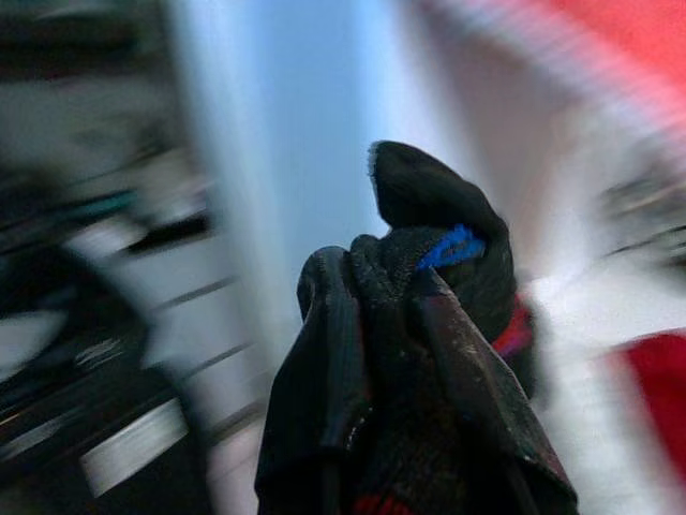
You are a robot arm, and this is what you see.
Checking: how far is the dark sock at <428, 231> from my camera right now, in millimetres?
roughly 101 millimetres
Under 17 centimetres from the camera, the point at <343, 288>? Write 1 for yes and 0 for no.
1
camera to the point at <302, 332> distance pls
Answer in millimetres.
roughly 72 millimetres
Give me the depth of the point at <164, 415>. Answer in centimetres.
roughly 41.5 centimetres
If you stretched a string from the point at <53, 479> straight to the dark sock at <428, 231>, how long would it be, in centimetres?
roughly 40.1 centimetres
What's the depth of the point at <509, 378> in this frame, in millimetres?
roughly 63 millimetres
